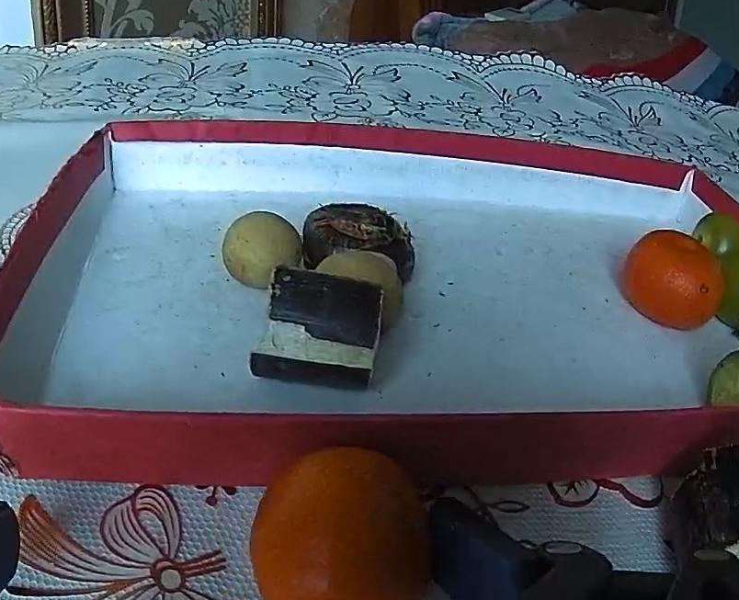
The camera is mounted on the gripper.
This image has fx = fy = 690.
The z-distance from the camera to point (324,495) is 4.9 inches.
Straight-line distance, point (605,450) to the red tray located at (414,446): 2.3 inches.
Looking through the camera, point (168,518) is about 6.5 inches away.
